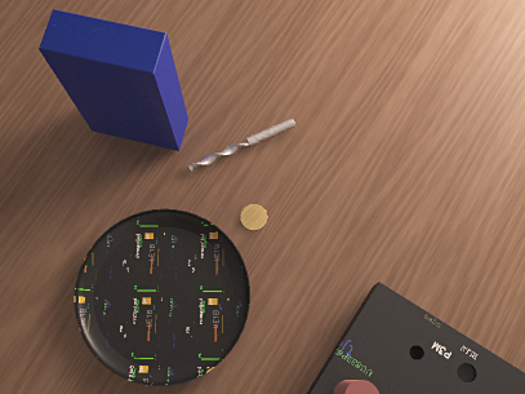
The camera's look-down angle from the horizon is 74°.
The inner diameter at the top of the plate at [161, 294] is 14.7 centimetres.
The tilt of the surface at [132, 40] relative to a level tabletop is 0°.
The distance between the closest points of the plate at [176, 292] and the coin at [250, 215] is 2.0 centimetres.
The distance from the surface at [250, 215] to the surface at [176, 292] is 9.4 centimetres.
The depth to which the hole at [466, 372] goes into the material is 0.6 centimetres.
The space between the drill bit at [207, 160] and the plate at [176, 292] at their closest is 4.0 centimetres.
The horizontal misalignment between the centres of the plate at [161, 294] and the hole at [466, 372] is 24.8 centimetres.
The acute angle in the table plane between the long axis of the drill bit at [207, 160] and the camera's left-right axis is 25°.
